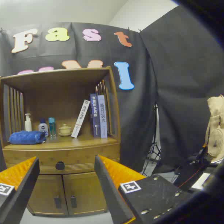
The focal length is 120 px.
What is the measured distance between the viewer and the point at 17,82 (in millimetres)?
459

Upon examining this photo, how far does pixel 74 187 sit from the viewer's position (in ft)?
1.398

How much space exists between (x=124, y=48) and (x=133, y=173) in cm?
135.0

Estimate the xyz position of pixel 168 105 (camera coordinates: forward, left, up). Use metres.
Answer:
(1.149, -0.602, 0.070)

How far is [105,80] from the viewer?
704 millimetres

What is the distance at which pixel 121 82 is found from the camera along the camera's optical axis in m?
1.070

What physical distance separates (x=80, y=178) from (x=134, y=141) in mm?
753

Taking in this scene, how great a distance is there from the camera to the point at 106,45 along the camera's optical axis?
105.7cm

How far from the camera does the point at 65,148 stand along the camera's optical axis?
444mm

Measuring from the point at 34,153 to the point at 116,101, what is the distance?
0.447 m

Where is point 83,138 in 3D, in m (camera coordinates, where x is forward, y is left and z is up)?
(0.609, 0.147, -0.166)

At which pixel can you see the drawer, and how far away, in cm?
[60, 157], 42.4 cm

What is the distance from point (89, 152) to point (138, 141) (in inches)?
30.08

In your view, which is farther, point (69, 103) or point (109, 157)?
point (69, 103)

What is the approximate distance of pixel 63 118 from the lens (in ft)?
2.552

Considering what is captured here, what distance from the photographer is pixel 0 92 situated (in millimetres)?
353

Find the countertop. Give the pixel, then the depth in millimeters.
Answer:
(65, 142), 524 millimeters

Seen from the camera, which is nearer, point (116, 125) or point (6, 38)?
point (116, 125)
